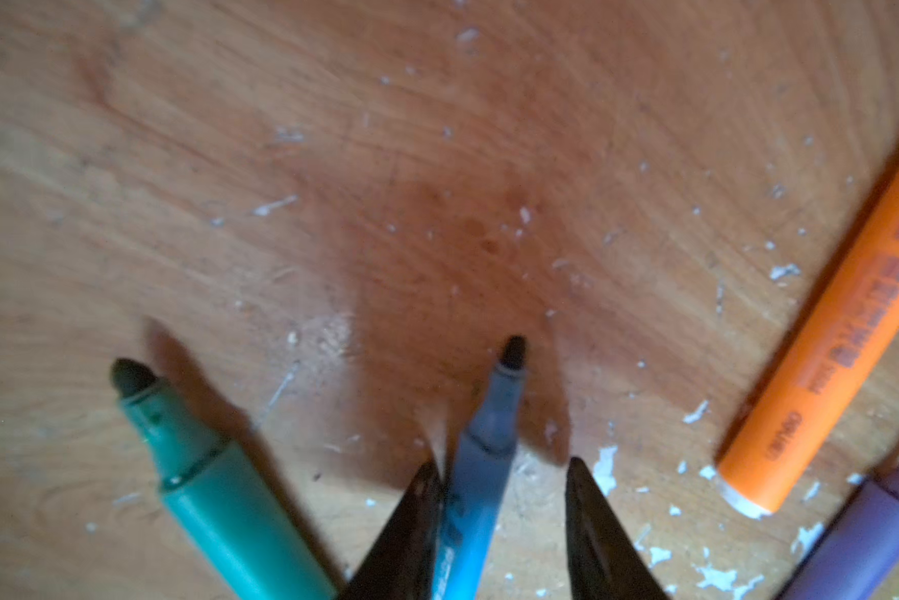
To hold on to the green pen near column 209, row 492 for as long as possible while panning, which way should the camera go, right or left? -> Left.
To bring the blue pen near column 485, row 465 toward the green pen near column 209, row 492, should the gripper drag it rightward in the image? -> No.
